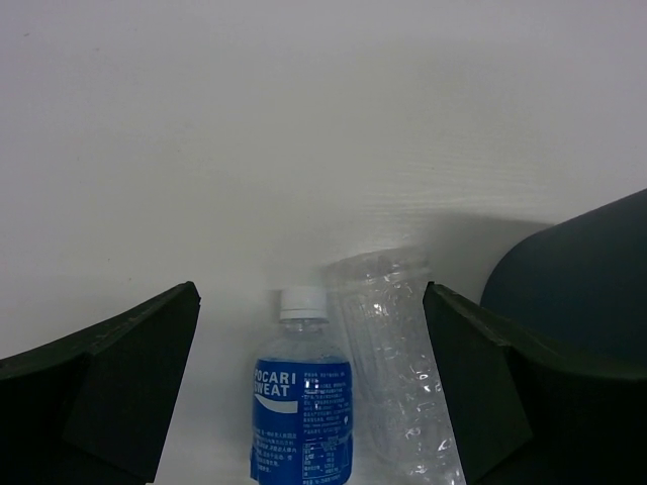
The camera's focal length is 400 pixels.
est. distance the unlabelled bottle at (399, 374) to the spot at pixel (440, 147) - 6.8in
the unlabelled bottle at (399, 374) camera range - 10.8in
estimated depth of the spot at pixel (78, 118) - 11.7in
camera depth of the spot at pixel (275, 279) - 11.2in
the spot at pixel (275, 279) distance from the spot at pixel (237, 227) - 1.9in
